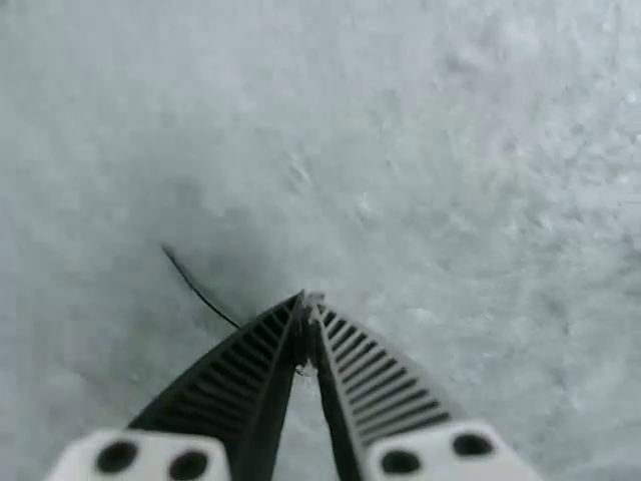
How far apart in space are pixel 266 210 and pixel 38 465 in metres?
0.162

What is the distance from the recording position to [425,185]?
9.79 inches

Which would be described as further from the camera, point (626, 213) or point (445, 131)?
point (445, 131)

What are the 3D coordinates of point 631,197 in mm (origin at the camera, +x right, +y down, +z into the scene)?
(158, -22, 230)

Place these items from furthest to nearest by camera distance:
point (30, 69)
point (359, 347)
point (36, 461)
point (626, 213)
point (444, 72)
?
1. point (30, 69)
2. point (444, 72)
3. point (626, 213)
4. point (36, 461)
5. point (359, 347)

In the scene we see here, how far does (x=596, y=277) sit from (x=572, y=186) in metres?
0.051

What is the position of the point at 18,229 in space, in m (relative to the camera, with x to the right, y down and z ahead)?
(-0.181, -0.006, 0.271)

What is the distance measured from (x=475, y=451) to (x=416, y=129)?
21.9 cm

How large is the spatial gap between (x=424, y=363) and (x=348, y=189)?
0.102 metres

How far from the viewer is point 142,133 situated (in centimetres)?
29.9

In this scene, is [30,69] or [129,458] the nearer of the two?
[129,458]

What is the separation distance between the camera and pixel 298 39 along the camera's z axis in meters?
0.320

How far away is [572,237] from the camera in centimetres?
22.4

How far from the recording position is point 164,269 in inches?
9.66

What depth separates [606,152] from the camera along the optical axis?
244 mm

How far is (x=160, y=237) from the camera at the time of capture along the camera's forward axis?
256 millimetres

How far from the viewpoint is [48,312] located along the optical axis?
0.790ft

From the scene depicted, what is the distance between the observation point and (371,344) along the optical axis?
108mm

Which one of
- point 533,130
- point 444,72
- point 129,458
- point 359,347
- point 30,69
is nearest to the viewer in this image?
point 129,458

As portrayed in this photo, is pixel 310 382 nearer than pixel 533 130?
Yes

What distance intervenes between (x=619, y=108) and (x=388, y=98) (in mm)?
131

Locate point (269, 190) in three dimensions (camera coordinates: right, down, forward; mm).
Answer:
(-29, -29, 261)

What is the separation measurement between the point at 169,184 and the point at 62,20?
21.9 cm
